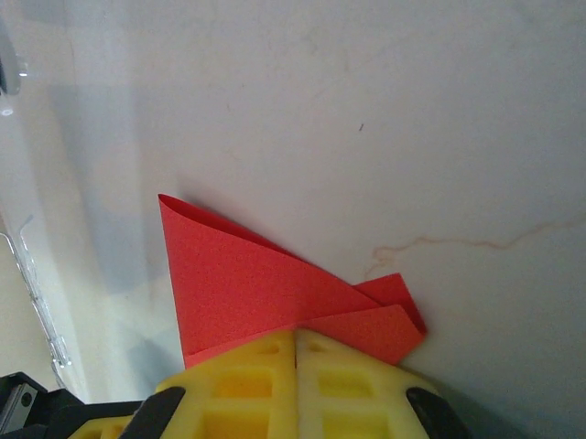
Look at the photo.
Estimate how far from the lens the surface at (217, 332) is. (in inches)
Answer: 5in
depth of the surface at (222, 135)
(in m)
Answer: 0.09m
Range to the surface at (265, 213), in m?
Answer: 0.09m
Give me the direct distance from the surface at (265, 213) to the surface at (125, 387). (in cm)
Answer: 25cm
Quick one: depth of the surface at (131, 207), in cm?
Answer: 16cm
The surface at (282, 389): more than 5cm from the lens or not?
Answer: yes
